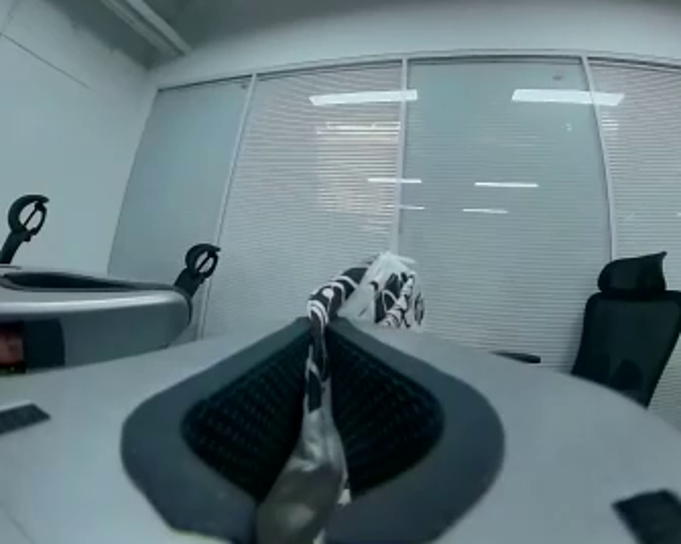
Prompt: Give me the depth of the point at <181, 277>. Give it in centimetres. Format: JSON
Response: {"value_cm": 149}

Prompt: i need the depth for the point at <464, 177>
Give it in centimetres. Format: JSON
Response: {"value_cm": 142}

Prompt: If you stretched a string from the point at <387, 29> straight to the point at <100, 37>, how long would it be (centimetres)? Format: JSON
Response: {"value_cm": 237}

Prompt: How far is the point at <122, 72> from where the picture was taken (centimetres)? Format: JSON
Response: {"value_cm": 189}

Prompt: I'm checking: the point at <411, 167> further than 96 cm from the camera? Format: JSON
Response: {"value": true}

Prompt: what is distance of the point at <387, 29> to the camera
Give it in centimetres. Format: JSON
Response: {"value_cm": 153}

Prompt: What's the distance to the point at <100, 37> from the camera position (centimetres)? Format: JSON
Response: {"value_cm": 159}

